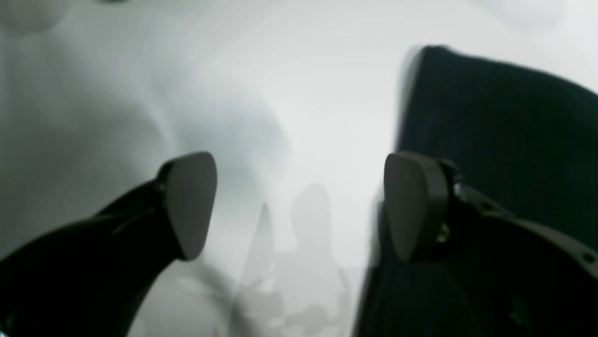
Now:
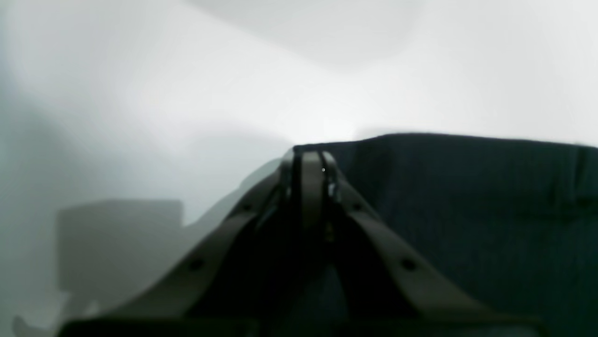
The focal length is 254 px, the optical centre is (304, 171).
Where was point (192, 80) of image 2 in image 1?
[418, 26]
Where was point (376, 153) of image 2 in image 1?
[528, 89]
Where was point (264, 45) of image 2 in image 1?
[465, 14]
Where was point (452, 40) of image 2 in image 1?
[594, 32]
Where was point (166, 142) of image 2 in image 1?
[395, 57]
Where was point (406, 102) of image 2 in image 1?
[554, 63]
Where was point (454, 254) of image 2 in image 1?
[574, 174]
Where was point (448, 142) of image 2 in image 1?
[582, 94]
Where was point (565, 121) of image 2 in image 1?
out of view
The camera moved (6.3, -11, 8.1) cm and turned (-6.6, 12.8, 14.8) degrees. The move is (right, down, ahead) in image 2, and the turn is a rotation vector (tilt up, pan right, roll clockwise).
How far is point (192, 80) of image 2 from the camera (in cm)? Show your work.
Same point in image 1: (418, 26)
Lens distortion: small
Corrected for the turn = (418, 26) rotated by (6.6, -12.8, -14.8) degrees = (318, -24)
Shift in x = 318 − 192 = 126 px
Pixels from centre = 318 − 304 = 14 px
Depth = (focal length × move right − pixels from centre × move ahead) / shift = (254 × 6.3 − 14 × 8.1) / 126 = (1600.2 − 113.4) / 126 = 1486.8 / 126 = 11.8 cm
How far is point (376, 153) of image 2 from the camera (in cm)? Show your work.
Same point in image 1: (528, 89)
Lens distortion: small
Corrected for the turn = (528, 89) rotated by (6.6, -12.8, -14.8) degrees = (424, 26)
Shift in y = 26 − 153 = -127 px
Pixels from centre = 26 − 171 = -145 px
Depth = (focal length × move down − pixels from centre × move ahead) / shift = (254 × (-11) − (-145) × 8.1) / (-127) = (-2794 − (-1174.5)) / (-127) = -1619.5 / (-127) = 12.8 cm
